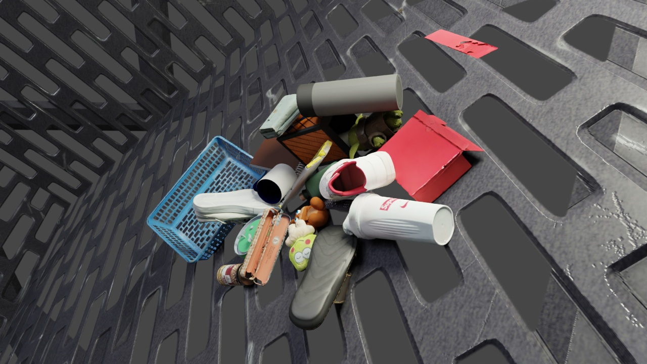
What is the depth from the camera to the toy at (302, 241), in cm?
106.9
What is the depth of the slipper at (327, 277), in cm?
94.6
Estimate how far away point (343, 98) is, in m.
1.06
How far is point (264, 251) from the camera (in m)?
1.12
